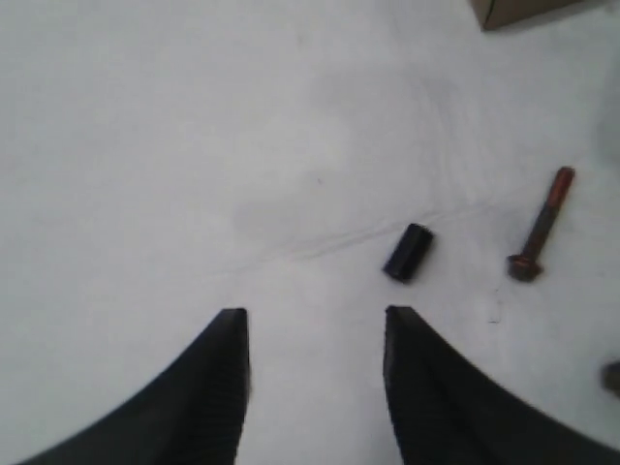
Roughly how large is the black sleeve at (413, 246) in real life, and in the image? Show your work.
Real size ≈ 3.7 cm
Opposite edges: (393, 279), (425, 227)
Size in pixels = √((425 - 393)² + (279 - 227)²) = 61 px
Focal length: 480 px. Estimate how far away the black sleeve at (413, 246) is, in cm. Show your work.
Distance = focal length · real size / size in pixels = 480 · 3.7 / 61 = 29.1 cm
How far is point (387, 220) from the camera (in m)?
0.310
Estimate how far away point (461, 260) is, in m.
0.298
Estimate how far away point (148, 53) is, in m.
0.373
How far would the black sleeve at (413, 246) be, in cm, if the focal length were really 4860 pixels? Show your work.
Distance = focal length · real size / size in pixels = 4860 · 3.7 / 61 = 294.8 cm
